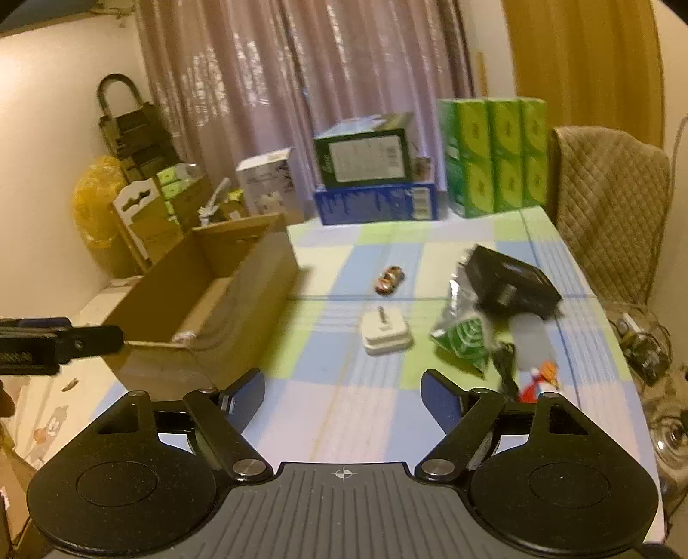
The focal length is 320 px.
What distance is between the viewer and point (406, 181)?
2.140ft

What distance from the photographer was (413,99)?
1.35 meters

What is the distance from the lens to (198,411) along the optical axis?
7.7 centimetres

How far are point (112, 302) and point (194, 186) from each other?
0.72 meters

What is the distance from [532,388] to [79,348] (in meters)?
0.38

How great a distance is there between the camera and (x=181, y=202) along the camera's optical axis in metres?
1.26

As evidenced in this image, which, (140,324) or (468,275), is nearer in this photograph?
(468,275)

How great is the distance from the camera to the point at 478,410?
0.256 feet

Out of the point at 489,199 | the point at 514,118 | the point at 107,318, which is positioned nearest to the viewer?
the point at 107,318

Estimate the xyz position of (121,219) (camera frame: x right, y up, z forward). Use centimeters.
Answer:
(-110.7, 38.6, 128.8)

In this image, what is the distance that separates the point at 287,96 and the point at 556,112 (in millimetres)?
1363

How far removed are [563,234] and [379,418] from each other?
0.72 metres

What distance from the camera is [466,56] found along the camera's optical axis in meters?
1.11

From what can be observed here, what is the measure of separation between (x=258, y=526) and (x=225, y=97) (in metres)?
2.02

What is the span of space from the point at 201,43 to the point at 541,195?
1924 mm

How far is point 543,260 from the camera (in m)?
0.50

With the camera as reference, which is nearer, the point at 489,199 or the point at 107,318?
the point at 107,318

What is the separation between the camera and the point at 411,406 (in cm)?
34.7

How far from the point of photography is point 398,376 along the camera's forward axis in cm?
38.7

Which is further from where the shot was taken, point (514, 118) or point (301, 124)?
point (301, 124)

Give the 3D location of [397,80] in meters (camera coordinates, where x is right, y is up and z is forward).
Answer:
(0.265, 1.073, 1.315)

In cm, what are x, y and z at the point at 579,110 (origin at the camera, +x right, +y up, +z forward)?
(60.8, 48.1, 55.3)

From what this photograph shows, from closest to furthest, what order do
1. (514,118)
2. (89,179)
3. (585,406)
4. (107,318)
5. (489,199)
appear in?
(585,406), (107,318), (514,118), (489,199), (89,179)
